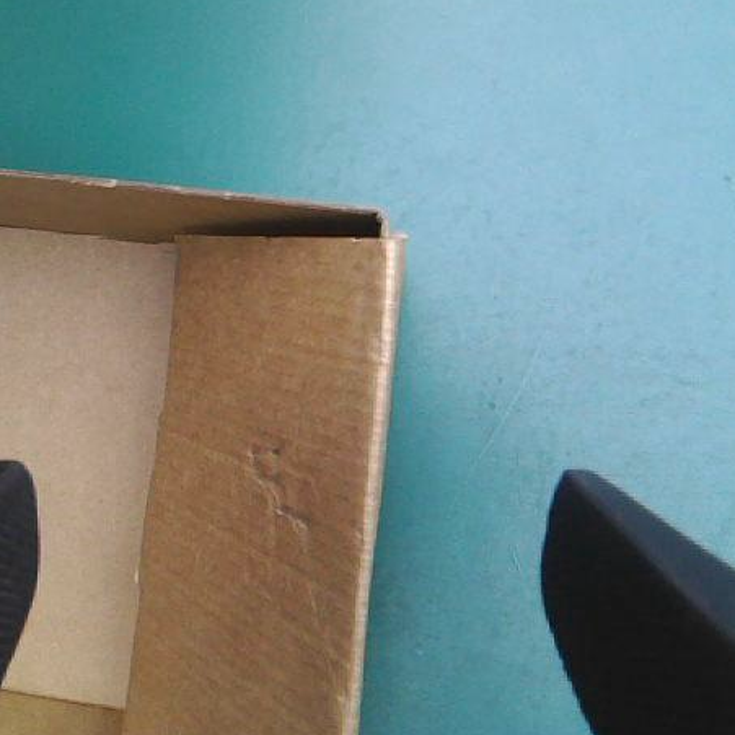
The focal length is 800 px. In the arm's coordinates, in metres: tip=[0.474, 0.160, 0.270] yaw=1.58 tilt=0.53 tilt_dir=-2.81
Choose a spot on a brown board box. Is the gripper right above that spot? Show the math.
Brown board box: pixel (157, 357)
Where the gripper would land: (343, 487)
Error right in the image ≈ -0.084 m
Error up in the image ≈ 0.040 m
Image right, in the arm's axes = (cos(yaw), sin(yaw)) = (cos(1.58), sin(1.58)) = (-0.009, 1.000)
Image up, in the arm's axes = (-sin(yaw), cos(yaw)) = (-1.000, -0.009)
Move = error right · image right + error up · image up = -0.084 · (-0.009, 1.000) + 0.040 · (-1.000, -0.009) = (-0.039, -0.084) m
Target = tip + move = (0.474, 0.160) + (-0.039, -0.084) = (0.435, 0.076) m
Length of the move = √((-0.039)² + (-0.084)²) = 0.093 m
Lined up (within 0.02 m)? 0.093 ≥ 0.02, so no
